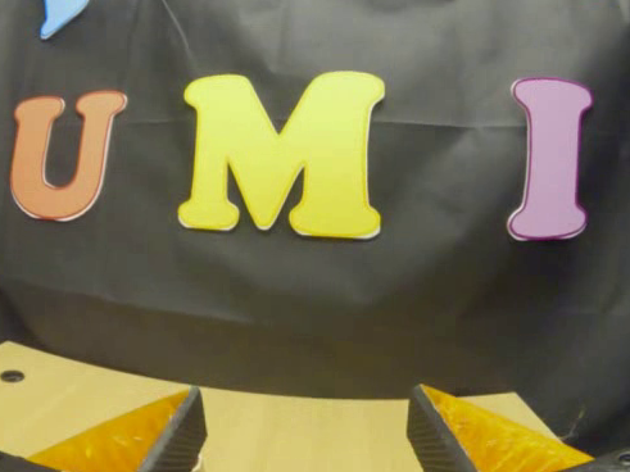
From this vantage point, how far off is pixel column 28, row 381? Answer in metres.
0.587 m
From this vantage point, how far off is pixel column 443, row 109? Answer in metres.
0.627 m
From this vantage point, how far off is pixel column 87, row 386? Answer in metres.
0.625 m
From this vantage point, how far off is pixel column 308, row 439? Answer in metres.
0.570 m
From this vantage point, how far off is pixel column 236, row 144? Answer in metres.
0.679 m
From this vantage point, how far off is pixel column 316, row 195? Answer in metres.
0.666 m
